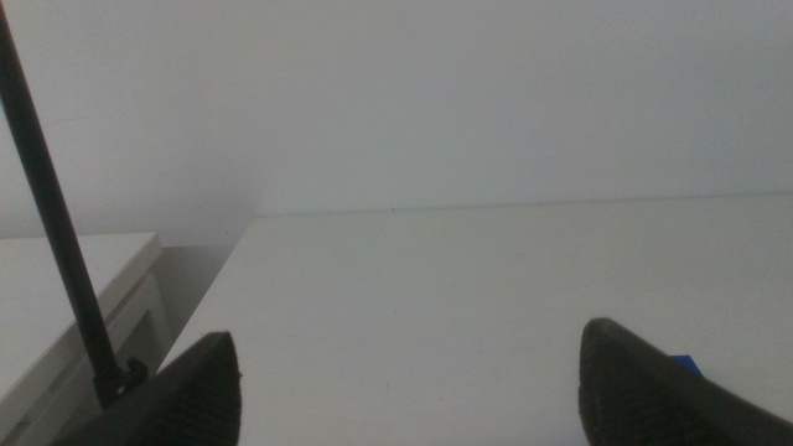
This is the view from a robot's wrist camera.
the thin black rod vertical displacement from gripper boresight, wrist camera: Up by 0.7 cm.
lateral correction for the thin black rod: Left.
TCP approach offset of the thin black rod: 29.1 cm.
